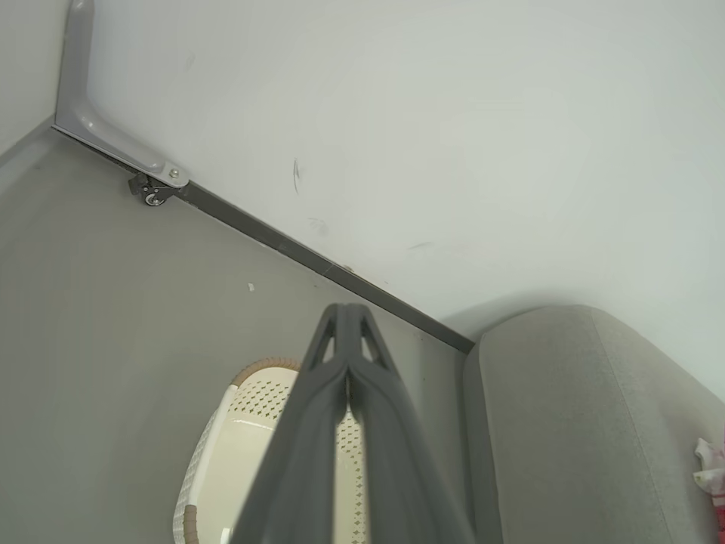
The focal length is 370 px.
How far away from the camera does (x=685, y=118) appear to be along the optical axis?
471mm

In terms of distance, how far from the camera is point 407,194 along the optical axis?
0.62 metres

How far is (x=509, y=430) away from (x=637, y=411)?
191 millimetres

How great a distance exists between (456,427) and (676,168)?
1.963 feet

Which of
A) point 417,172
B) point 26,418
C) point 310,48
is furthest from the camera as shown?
point 417,172

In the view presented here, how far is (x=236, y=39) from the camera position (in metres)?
0.47

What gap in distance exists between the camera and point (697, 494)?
45.9cm

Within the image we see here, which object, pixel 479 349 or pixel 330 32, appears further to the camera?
pixel 479 349

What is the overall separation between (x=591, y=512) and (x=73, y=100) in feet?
2.98

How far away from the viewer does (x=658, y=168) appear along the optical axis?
20.72 inches

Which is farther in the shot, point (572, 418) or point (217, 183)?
point (217, 183)

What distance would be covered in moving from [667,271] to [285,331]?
0.69 metres

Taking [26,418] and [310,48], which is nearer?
[26,418]

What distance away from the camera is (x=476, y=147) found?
54.3cm

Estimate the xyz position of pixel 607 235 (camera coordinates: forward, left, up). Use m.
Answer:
(0.625, -0.415, 0.062)

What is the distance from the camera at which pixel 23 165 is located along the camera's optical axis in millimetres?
501

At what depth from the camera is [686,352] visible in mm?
811

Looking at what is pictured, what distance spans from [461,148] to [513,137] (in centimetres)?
7.3

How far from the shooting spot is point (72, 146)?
22.98 inches

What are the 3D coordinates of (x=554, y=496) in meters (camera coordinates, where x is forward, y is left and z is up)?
(0.524, -0.272, -0.318)

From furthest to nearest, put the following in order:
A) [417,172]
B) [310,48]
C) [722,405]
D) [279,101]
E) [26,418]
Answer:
[722,405]
[417,172]
[279,101]
[310,48]
[26,418]

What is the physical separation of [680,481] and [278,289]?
25.59 inches

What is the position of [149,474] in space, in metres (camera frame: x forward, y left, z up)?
(0.426, 0.250, -0.239)
